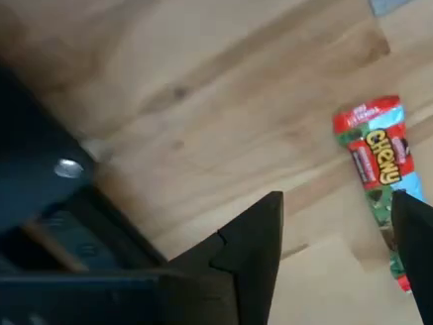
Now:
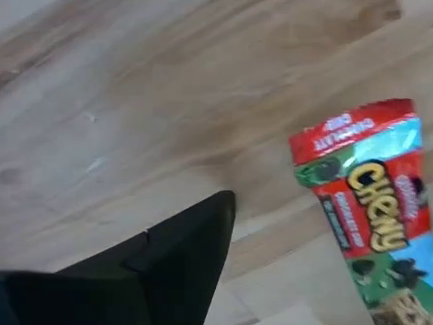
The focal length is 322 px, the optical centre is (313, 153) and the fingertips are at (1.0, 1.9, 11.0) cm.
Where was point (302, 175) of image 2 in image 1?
[340, 139]
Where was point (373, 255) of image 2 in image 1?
[381, 186]
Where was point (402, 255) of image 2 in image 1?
[398, 186]
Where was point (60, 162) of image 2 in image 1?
[207, 137]
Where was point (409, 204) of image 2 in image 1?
[400, 155]
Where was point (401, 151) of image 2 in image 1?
[395, 123]
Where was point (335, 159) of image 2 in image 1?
[358, 129]
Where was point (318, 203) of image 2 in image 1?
[349, 156]
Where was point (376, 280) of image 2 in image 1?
[383, 205]
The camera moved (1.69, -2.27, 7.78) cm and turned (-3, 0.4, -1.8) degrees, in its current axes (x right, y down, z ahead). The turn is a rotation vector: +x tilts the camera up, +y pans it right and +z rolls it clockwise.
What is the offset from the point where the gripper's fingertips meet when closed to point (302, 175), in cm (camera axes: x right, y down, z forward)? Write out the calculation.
Same point in image 1: (340, 139)
Lens distortion: small
With the camera's turn undone = (340, 139) rotated by (3, -0.4, 1.8) degrees = (339, 123)
Disparity in y = 123 − 175 = -52 px
Pixels from centre = 123 − 153 = -30 px
Depth = (focal length × move down − pixels from centre × move ahead) ÷ disparity = (322 × (-2.27) − (-30) × 7.78) ÷ (-52) = (-730.94 − (-233.4)) ÷ (-52) = -497.54 ÷ (-52) = 9.6 cm
Right of the camera = (x − centre x) × depth ÷ focal length = (302 − 313) × 9.6 ÷ 322 = -0.3 cm
Down from the camera = (y − centre y) × depth ÷ focal length = (175 − 153) × 9.6 ÷ 322 = 0.7 cm
From the fingertips = (right, down, depth) − fingertips = (-0.3, 0.7, 9.6) − (1.0, 1.9, 11.0) = (-1.3, -1.2, -1.4) cm
Between the fingers? maybe
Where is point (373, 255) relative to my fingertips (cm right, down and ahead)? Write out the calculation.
Same point in image 1: (381, 186)
Lens distortion: small
With the camera's turn undone = (381, 186) rotated by (3, -0.4, 1.8) degrees = (378, 171)
Disparity in y = 171 − 255 = -84 px
Pixels from centre = 171 − 153 = 18 px
Depth = (focal length × move down − pixels from centre × move ahead) ÷ disparity = (322 × (-2.27) − 18 × 7.78) ÷ (-84) = (-730.94 − 140.04) ÷ (-84) = -870.98 ÷ (-84) = 10.4 cm
Right of the camera = (x − centre x) × depth ÷ focal length = (373 − 313) × 10.4 ÷ 322 = 1.9 cm
Down from the camera = (y − centre y) × depth ÷ focal length = (255 − 153) × 10.4 ÷ 322 = 3.3 cm
From the fingertips = (right, down, depth) − fingertips = (1.9, 3.3, 10.4) − (1.0, 1.9, 11.0) = (0.9, 1.4, -0.6) cm
Between the fingers? maybe
